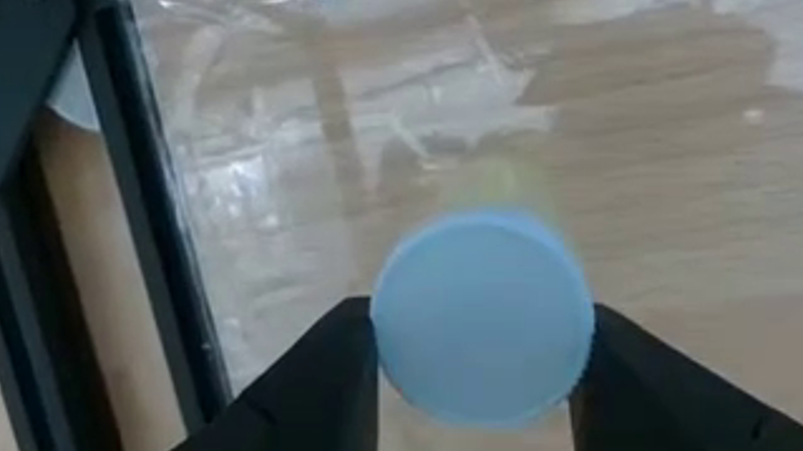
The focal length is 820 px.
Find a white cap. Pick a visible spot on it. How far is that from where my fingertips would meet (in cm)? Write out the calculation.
Where the fingertips would meet: pixel (485, 346), depth ≈ 11.0 cm
White cap: pixel (484, 301), depth ≈ 9.3 cm
Ahead = object depth − fingertip depth = 9.3 − 11.0 = -1.7 cm
Right of the fingertips ≈ -0.2 cm
Down from the fingertips ≈ -0.8 cm
Distance = √(ahead² + right² + down²) = √((-1.7)² + (-0.2)² + (-0.8)²) = 1.9 cm
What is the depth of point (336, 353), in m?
0.087
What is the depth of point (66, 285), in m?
0.240
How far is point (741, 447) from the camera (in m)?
0.067
